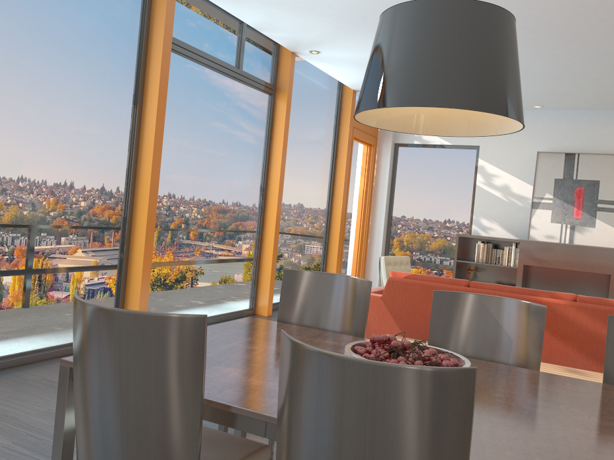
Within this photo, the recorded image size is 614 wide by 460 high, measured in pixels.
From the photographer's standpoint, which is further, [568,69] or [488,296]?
[568,69]

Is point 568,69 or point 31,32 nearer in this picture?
point 31,32

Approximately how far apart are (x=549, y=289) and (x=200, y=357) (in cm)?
753

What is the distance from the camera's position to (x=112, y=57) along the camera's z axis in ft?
15.3

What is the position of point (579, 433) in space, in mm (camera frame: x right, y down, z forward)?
(767, 572, 1663)

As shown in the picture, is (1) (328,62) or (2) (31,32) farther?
(1) (328,62)

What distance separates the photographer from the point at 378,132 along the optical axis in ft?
32.1

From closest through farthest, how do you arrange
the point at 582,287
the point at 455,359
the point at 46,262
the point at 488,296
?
the point at 455,359
the point at 488,296
the point at 46,262
the point at 582,287

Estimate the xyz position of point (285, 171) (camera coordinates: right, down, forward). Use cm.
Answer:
(-27, -74, 743)

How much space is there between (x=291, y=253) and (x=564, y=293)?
13.4ft

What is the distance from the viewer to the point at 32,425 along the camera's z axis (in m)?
3.14

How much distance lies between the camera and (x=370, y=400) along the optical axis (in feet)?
4.00

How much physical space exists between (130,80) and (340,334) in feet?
10.5

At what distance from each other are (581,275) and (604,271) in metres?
0.29

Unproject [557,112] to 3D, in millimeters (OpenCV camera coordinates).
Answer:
(3740, -1755, 8727)

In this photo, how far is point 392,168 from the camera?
9.87m

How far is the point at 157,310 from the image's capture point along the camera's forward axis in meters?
5.49

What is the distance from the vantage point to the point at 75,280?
15.0ft

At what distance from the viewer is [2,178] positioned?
3.92 m

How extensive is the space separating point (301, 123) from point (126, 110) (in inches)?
126

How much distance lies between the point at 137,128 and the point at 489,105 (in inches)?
151

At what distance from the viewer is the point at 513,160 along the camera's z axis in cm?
900

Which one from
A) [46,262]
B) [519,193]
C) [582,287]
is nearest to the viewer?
[46,262]
